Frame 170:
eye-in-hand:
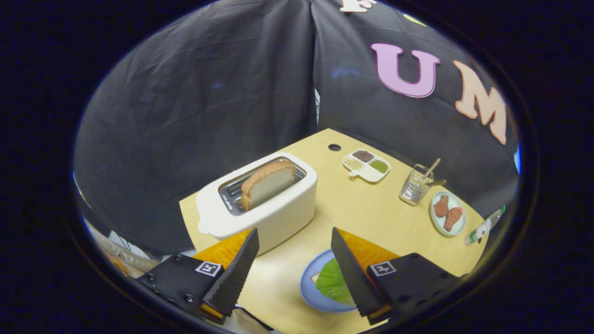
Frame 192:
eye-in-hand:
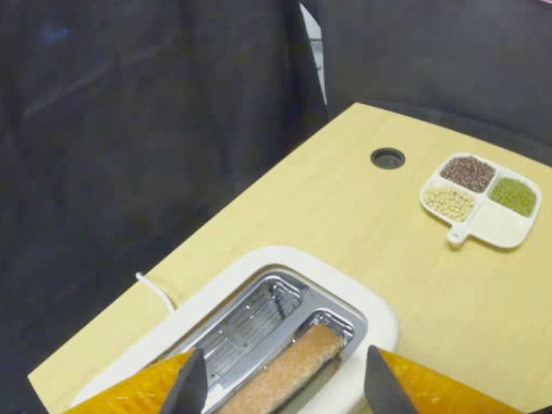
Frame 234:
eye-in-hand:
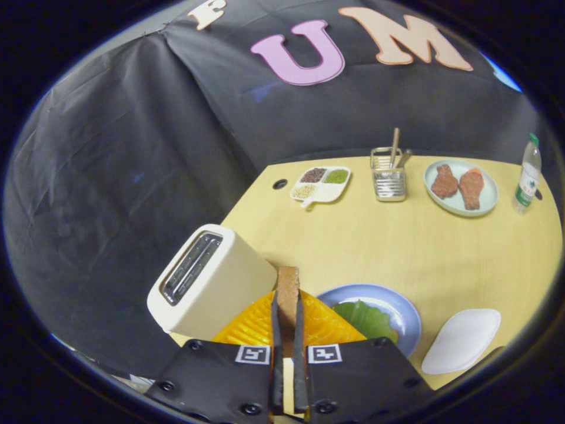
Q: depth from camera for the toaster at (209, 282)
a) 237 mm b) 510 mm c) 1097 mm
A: a
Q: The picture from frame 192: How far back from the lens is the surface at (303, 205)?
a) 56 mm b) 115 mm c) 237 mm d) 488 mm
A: d
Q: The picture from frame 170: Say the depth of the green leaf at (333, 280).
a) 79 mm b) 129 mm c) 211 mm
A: c
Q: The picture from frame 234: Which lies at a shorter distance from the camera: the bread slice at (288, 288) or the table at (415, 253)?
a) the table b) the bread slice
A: b
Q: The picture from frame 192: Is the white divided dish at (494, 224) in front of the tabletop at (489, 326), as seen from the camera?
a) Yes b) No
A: b
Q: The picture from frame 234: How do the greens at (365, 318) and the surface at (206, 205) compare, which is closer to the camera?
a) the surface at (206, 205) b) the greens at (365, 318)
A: b
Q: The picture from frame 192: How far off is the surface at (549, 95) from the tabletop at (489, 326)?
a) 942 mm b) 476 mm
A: b
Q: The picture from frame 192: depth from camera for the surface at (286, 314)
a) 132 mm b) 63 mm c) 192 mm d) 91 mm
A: c
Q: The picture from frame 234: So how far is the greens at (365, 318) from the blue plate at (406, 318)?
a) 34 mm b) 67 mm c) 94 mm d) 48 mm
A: b
